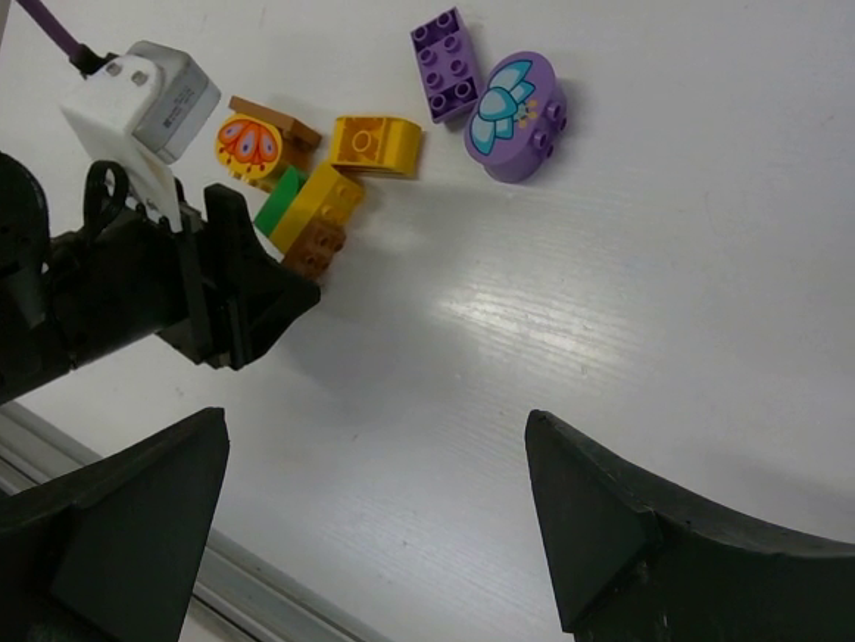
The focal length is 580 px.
Relative to my gripper, is the purple brick at pixel [448, 65] on the left or the right?
1) left 2) right
-> 2
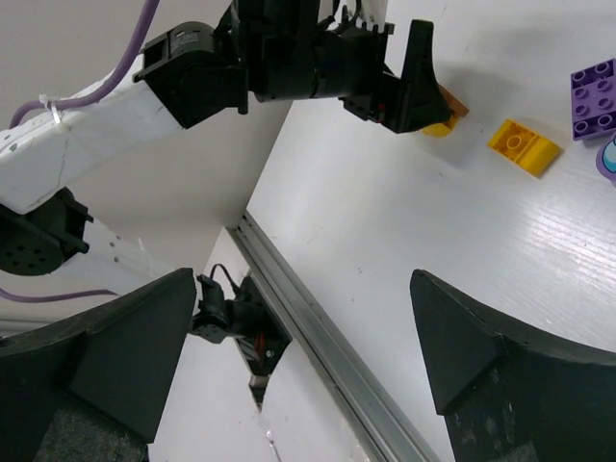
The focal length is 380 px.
Relative to my gripper, is the purple brick at pixel [593, 84] on the left or the right?
1) left 2) right
-> 2
